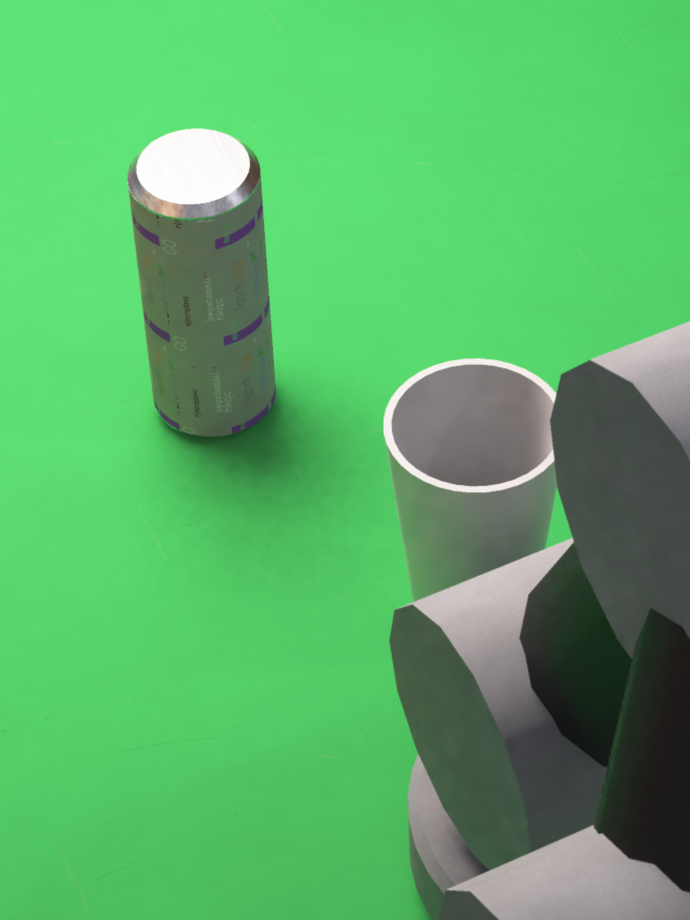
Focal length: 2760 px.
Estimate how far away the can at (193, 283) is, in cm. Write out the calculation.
Physical size: about 5.2 cm
Endpoints: (140, 288), (267, 278)
Size in the image = sqrt((267 - 140)^2 + (288 - 278)^2) = 127 px
Distance from the camera = focal length * physical size / size in the image = 2760 * 5.2 / 127 = 113.0 cm
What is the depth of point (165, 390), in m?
1.161
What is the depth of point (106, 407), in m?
1.192
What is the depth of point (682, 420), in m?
0.679
